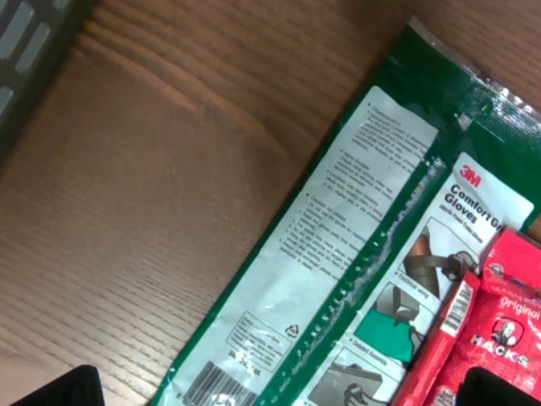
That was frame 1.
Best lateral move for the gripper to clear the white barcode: right.
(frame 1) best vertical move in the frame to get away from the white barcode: up
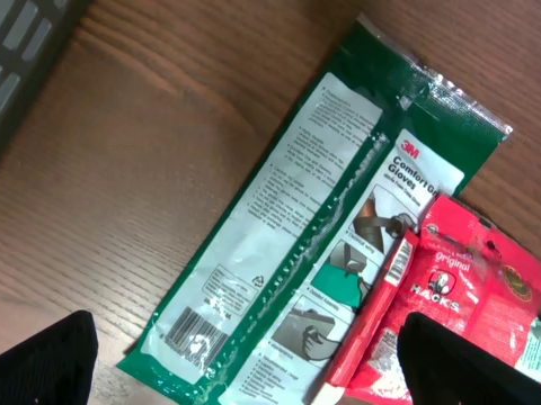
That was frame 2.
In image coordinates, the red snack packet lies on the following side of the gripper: right.
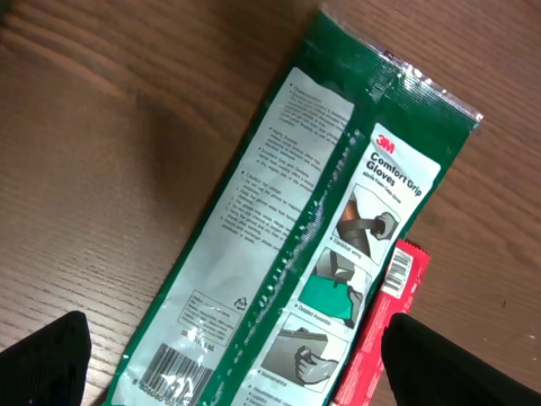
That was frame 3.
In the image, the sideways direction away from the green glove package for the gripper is left.
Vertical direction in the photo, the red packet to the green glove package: up.
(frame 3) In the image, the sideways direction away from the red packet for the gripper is left.
